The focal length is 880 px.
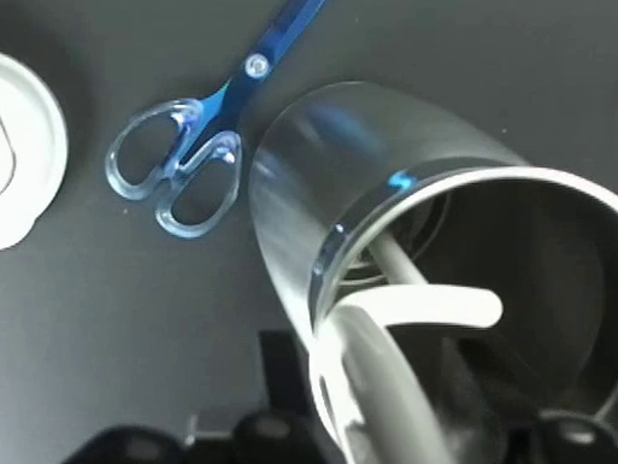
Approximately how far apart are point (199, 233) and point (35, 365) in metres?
0.110

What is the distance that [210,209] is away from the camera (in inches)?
16.80

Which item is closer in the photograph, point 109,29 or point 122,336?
point 109,29

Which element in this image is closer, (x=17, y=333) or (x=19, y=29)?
(x=19, y=29)

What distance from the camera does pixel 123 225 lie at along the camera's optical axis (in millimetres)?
425

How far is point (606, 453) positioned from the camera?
12.7 centimetres

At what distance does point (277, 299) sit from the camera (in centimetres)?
44.1

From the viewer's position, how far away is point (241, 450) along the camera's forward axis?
121mm

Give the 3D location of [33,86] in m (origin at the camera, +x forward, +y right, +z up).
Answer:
(0.397, -0.126, 0.067)

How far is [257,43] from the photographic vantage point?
1.348 ft

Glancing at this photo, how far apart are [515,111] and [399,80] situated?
0.057 meters

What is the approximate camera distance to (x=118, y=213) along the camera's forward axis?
0.424 metres

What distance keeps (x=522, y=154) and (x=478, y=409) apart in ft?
0.997

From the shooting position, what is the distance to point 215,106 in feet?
1.357

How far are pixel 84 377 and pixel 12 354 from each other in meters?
0.038

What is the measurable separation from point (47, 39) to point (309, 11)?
4.73 inches

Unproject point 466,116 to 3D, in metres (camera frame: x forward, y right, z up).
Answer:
(0.431, 0.073, 0.054)

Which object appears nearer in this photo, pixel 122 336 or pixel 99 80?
pixel 99 80

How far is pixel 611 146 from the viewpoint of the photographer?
441 mm

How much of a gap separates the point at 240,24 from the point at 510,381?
11.55 inches

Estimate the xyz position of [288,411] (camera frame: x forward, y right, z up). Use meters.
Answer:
(0.132, -0.003, -0.027)
